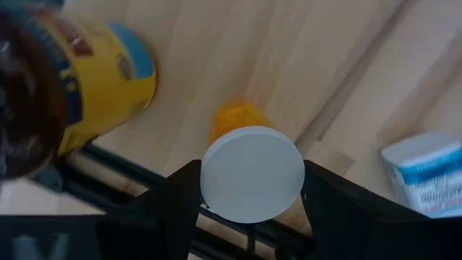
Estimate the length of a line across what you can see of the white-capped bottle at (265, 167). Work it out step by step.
Real span ≈ 4.2 cm
Opposite edges: (206, 152), (303, 177)
Span in the image = √((303 − 206)² + (177 − 152)²) = 100 px
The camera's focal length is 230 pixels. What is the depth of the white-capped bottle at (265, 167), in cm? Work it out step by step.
Depth = focal length × real span / span in the image = 230 × 4.2 / 100 = 9.7 cm
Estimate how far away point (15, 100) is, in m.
0.07
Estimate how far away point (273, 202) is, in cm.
10.0
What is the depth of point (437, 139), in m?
0.20
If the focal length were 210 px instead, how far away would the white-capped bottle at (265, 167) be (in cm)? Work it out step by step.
Depth = focal length × real span / span in the image = 210 × 4.2 / 100 = 8.8 cm
